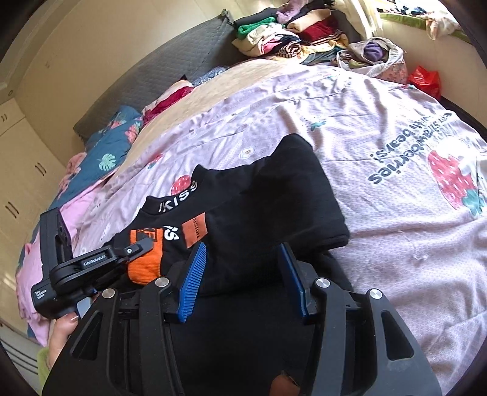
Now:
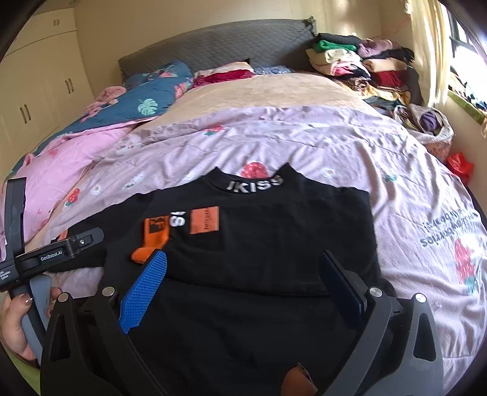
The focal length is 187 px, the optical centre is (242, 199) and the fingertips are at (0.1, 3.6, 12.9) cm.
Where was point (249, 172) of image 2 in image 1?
[178, 188]
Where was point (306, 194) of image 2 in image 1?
[220, 186]
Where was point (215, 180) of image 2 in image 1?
[150, 208]
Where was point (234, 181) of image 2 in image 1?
[162, 202]
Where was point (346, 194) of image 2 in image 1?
[255, 168]
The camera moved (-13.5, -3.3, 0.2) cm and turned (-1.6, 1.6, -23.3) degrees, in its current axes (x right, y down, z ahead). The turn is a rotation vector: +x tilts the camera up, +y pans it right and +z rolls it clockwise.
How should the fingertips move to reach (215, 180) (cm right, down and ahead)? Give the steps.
In image 1: (150, 208)
Lens distortion: too large to triangulate
Estimated depth ≈ 32.9 cm
Right of the camera = (x - centre x) × depth / focal length = (215 - 242) × 32.9 / 187 = -4.8 cm
Down from the camera = (y - centre y) × depth / focal length = (180 - 199) × 32.9 / 187 = -3.3 cm
Offset = (right, down, depth) - fingertips = (-4.8, -3.3, 32.9) - (0.1, 3.6, 12.9) = (-4.9, -6.9, 20.0) cm
Would the fingertips close on that exact spot? no
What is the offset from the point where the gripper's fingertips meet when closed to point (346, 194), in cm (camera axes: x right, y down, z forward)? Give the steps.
In image 1: (255, 168)
Lens distortion: too large to triangulate
Estimated depth ≈ 26.2 cm
Right of the camera ≈ 16.4 cm
Down from the camera ≈ -0.9 cm
Offset = (right, down, depth) - fingertips = (16.4, -0.9, 26.2) - (0.1, 3.6, 12.9) = (16.3, -4.5, 13.3) cm
Would the fingertips close on that exact spot? no
